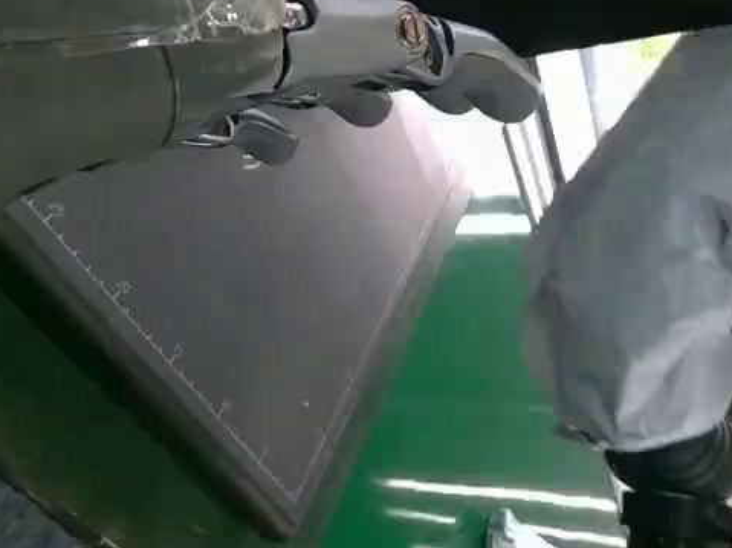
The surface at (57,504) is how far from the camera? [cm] Approximately 31.5 cm.
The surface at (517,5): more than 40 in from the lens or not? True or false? False.
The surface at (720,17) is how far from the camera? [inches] Approximately 14.7 in.
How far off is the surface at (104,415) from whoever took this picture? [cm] Approximately 33.1 cm.
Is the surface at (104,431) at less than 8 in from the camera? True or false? False.
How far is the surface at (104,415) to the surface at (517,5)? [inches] Approximately 13.7 in.
